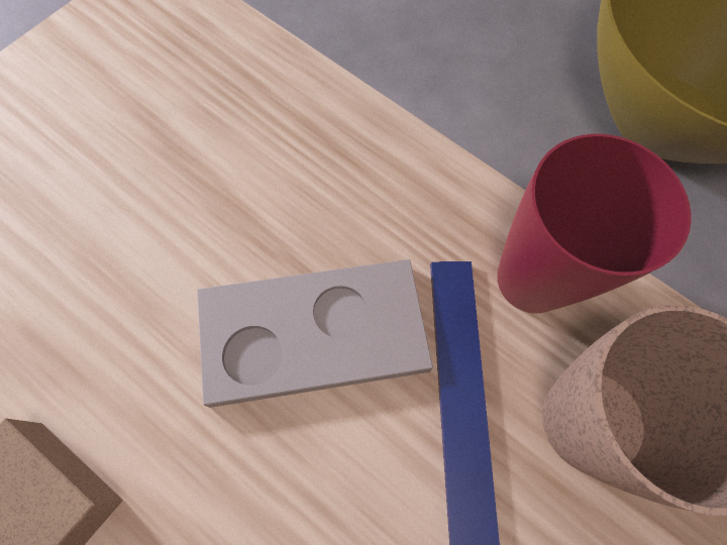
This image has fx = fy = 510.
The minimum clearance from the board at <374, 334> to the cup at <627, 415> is 2.6 in.
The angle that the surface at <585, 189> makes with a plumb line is 7 degrees.
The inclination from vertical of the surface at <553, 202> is 8 degrees.
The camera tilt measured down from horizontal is 69 degrees.
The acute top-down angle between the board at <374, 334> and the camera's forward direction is 76 degrees.
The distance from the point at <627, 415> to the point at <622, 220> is 4.4 in.
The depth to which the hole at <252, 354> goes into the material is 0.2 in.
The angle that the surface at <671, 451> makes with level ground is 80 degrees.
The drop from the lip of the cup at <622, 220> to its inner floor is 3.9 in.
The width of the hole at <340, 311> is 1.3 in.
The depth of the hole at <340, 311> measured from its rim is 0.2 in.
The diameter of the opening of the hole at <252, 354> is 1.3 in.
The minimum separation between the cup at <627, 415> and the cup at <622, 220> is 0.6 in.
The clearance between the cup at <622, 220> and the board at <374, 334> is 2.0 in.
